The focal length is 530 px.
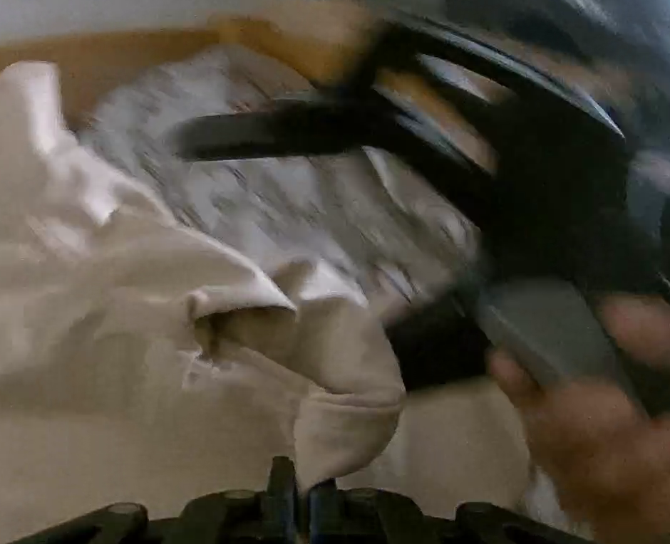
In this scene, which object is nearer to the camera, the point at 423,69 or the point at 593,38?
the point at 423,69

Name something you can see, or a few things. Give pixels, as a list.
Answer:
- large beige garment (127, 306)

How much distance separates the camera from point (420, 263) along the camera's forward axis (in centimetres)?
48.3

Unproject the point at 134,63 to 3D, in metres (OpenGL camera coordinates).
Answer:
(-0.277, 0.305, -0.672)

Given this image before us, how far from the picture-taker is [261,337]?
160mm

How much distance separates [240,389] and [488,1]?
18.51 inches

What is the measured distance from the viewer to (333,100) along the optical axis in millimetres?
132

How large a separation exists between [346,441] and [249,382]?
3.4 cm

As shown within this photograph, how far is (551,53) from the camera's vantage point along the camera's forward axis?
45.4cm

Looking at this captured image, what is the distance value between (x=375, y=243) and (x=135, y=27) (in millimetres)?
518

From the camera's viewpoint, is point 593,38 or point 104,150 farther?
point 104,150

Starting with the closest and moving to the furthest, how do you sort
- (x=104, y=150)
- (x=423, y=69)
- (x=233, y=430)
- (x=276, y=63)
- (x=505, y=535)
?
(x=505, y=535), (x=423, y=69), (x=233, y=430), (x=104, y=150), (x=276, y=63)

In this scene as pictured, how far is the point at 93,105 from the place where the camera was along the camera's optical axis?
25.69 inches

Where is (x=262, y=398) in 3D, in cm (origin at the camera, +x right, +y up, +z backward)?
(-2.1, -3.7, -15.1)

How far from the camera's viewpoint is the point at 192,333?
0.158 meters

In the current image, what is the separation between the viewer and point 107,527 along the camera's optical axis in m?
0.078

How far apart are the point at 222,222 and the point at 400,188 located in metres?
0.196

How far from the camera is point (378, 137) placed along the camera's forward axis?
137 millimetres
